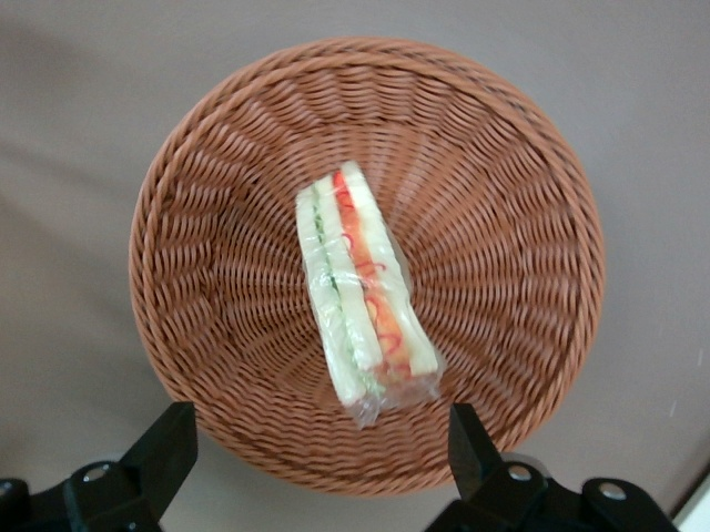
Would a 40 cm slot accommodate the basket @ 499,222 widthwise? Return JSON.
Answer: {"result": true}
